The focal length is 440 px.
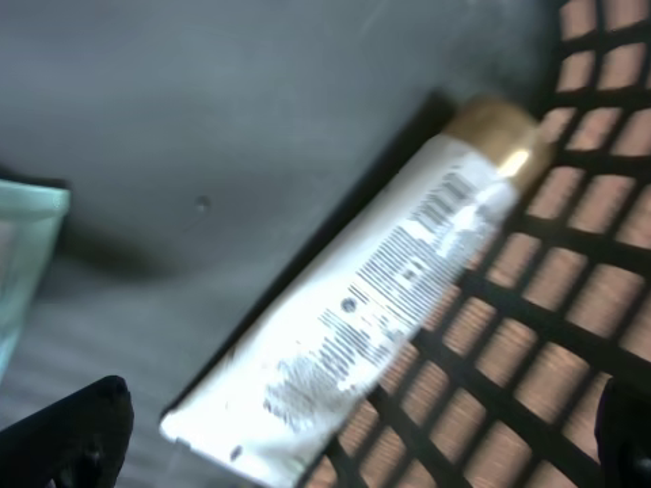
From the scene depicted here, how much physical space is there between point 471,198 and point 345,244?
5.9 centimetres

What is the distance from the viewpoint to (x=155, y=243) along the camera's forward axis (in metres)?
0.192

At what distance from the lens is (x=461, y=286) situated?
8.25 inches

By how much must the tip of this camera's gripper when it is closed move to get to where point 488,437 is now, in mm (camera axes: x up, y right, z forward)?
(-41, 57, 71)

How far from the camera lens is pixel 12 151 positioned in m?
0.168

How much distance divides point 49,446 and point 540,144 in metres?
0.204

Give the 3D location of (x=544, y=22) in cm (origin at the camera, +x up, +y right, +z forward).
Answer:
(11.1, 11.0, 21.2)

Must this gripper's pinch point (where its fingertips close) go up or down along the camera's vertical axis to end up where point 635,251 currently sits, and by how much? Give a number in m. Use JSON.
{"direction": "up", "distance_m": 0.031}

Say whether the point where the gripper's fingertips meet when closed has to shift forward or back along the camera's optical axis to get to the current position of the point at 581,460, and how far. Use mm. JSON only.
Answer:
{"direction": "forward", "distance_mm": 42}

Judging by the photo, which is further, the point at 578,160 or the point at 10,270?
the point at 578,160

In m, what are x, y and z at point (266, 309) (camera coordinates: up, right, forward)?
(-0.031, -0.027, 0.209)

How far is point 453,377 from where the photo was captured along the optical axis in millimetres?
190

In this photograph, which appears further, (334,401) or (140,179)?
(334,401)

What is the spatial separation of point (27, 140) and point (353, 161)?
129mm

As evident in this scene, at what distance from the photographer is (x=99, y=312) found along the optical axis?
0.192 meters

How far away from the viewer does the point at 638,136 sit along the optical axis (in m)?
0.173

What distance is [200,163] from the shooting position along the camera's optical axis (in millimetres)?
190

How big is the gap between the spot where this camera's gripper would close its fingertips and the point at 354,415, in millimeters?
138

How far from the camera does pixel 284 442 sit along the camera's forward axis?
216 millimetres

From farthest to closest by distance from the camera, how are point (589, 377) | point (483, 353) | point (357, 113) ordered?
point (357, 113) > point (483, 353) > point (589, 377)

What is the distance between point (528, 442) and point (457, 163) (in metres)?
0.113

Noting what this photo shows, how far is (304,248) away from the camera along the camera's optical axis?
0.211m

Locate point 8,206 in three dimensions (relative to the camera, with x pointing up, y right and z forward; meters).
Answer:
(0.013, -0.112, 0.163)

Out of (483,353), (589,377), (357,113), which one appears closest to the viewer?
(589,377)

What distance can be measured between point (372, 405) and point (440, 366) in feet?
0.140

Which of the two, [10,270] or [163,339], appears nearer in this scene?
[10,270]

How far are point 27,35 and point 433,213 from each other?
165 mm
